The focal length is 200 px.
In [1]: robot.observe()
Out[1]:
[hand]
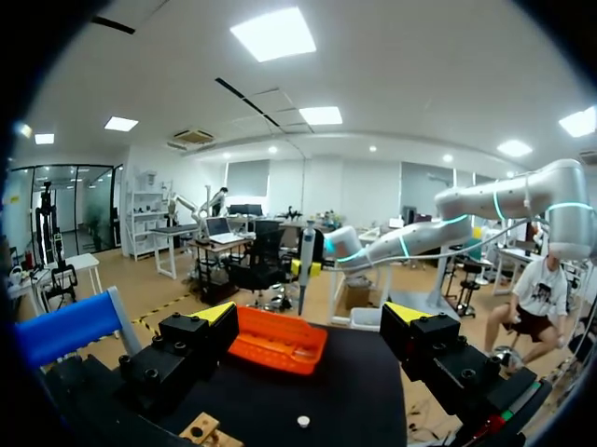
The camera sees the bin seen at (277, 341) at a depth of 0.5 m.
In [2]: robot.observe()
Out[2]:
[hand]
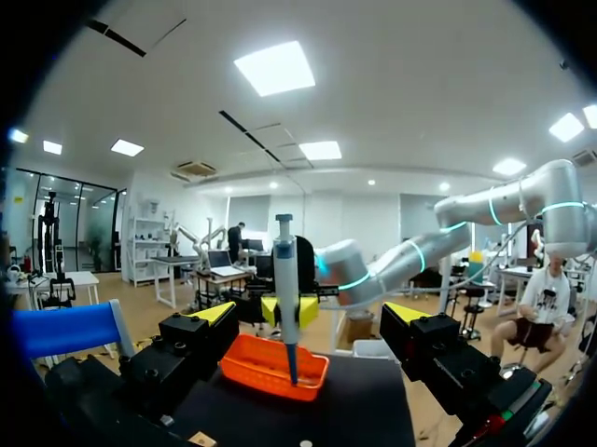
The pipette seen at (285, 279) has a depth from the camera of 0.2 m.
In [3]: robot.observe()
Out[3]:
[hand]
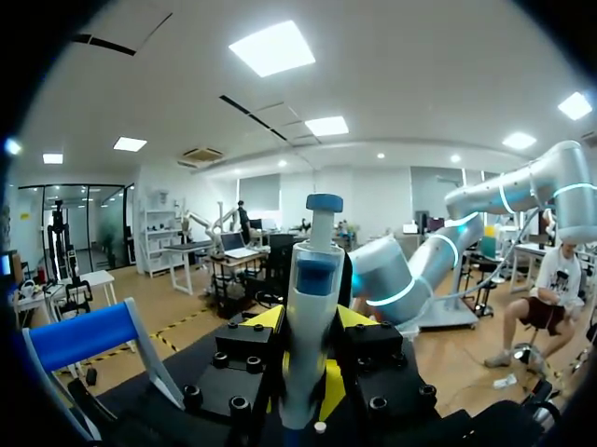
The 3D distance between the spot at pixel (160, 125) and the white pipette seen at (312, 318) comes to 3.3 m.
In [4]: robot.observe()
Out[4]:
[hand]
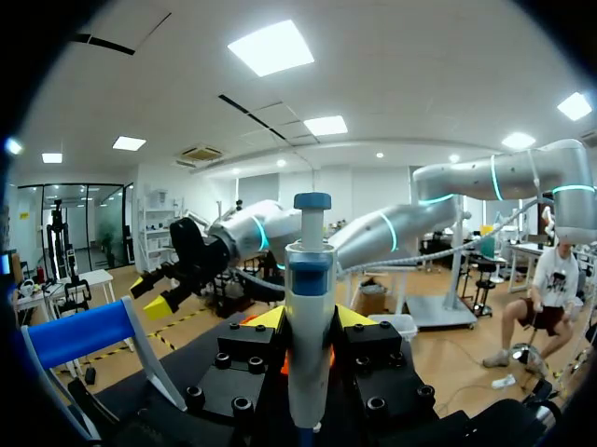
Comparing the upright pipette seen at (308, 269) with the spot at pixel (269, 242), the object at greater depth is the spot at pixel (269, 242).
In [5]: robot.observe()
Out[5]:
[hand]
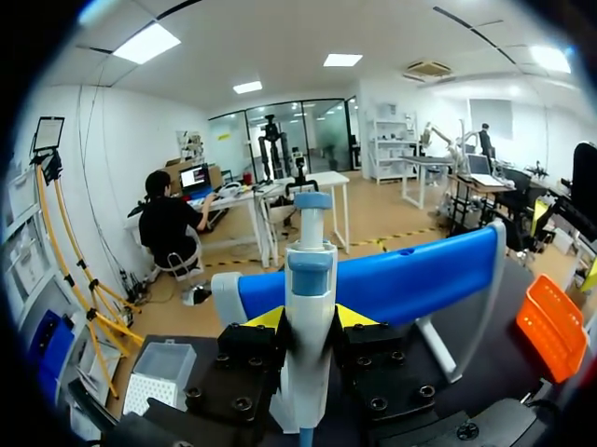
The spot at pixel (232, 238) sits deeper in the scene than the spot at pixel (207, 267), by 0.6 m.
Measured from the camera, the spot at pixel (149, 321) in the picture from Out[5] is 1.3 m away.
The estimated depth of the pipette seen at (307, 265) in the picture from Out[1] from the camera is 0.4 m.
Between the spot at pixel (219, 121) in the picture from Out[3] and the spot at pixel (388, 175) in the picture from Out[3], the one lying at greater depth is the spot at pixel (388, 175) in the picture from Out[3].
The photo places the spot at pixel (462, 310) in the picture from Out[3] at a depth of 1.6 m.
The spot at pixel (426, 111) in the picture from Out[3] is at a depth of 2.0 m.
